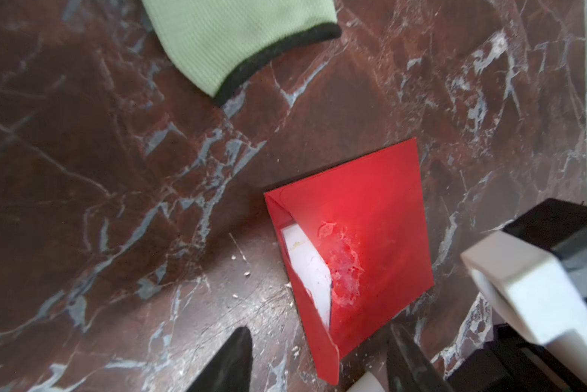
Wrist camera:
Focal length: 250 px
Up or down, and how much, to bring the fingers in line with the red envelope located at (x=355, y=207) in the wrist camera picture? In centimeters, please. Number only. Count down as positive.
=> -1.2
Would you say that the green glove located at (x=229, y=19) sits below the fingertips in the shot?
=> no
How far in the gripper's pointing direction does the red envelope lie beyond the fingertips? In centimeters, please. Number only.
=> 7.3
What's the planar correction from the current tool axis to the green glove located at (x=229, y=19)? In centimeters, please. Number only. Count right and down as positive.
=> -3.7, -10.2
